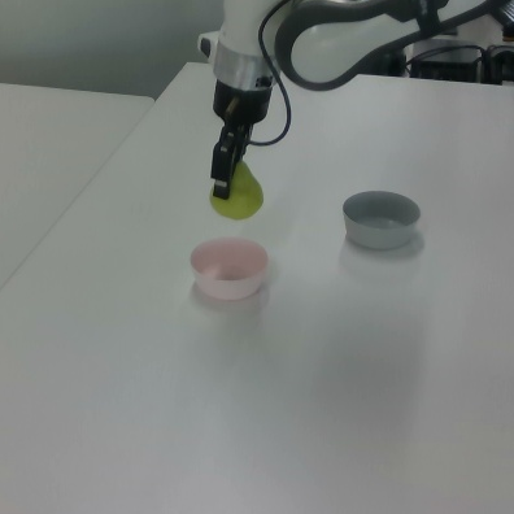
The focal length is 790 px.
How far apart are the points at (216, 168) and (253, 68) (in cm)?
14.6
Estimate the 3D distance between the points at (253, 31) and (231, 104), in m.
0.10
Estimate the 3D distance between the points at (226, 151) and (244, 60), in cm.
12.2
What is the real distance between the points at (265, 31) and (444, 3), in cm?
21.4
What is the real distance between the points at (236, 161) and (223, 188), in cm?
4.5
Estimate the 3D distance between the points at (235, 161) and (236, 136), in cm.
4.2
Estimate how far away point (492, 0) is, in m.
0.81
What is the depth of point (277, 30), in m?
0.96
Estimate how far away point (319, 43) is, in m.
0.85
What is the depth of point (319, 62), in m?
0.86
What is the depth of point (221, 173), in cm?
108.3
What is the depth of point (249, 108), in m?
1.03
